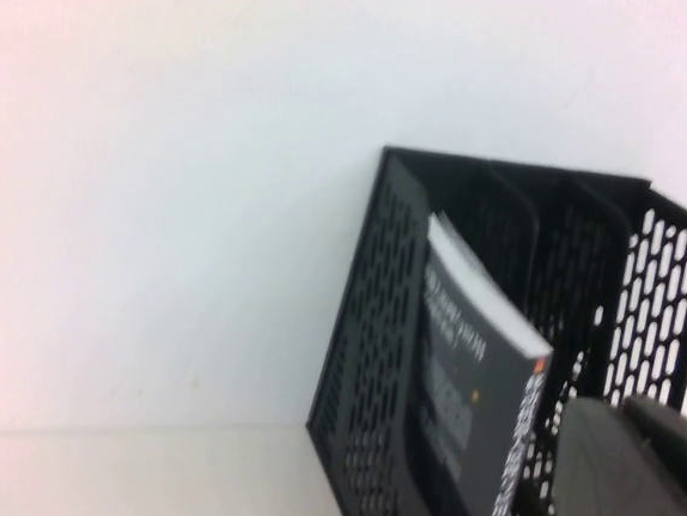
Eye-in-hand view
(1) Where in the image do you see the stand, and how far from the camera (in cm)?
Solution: 368,363, 54.2 cm
